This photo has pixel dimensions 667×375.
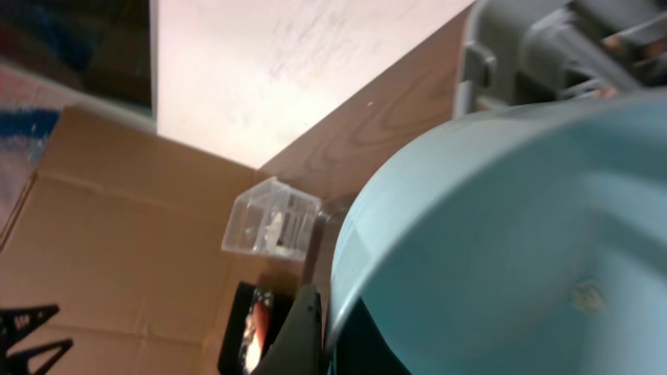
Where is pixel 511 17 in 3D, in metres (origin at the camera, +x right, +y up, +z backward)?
(0.120, 0.112, -0.223)

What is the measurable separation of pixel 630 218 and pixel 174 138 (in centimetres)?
117.6

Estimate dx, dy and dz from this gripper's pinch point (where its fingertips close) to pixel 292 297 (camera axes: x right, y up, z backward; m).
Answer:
(-0.066, -0.159, -0.494)

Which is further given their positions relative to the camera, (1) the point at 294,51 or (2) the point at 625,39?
(1) the point at 294,51

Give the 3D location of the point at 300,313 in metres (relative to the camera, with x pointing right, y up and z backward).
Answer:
(-0.006, -0.028, -0.074)

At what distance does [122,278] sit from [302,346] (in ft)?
3.766

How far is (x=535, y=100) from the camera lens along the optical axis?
234 mm

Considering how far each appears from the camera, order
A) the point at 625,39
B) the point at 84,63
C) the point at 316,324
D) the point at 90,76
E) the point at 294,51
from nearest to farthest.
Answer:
1. the point at 316,324
2. the point at 625,39
3. the point at 294,51
4. the point at 84,63
5. the point at 90,76

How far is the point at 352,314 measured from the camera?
2.84 inches

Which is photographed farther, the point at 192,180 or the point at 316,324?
the point at 192,180

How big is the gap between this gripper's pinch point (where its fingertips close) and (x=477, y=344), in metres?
0.080

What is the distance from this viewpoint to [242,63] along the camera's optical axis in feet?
2.030

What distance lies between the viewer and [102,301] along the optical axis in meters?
0.967

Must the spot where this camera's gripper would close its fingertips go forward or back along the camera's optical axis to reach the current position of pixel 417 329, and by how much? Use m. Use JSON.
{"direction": "forward", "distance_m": 0.035}

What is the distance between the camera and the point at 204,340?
107.4 cm

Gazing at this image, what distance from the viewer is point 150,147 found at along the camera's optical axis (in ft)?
3.579

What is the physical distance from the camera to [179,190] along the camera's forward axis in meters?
1.111

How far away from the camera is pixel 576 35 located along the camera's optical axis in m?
0.170

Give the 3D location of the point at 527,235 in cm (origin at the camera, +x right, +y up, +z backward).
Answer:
(7.5, -1.9, -12.7)

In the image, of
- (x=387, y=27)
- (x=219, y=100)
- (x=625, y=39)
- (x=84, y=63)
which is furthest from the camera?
(x=84, y=63)

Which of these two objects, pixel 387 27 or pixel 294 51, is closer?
pixel 387 27

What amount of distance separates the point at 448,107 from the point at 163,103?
75.8cm

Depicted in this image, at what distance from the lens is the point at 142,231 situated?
104.1 cm

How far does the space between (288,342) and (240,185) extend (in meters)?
1.181

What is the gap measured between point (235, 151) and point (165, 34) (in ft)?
1.710

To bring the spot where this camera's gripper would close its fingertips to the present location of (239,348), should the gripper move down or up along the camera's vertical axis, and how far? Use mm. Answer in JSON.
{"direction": "down", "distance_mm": 322}

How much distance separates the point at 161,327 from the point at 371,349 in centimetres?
117.0
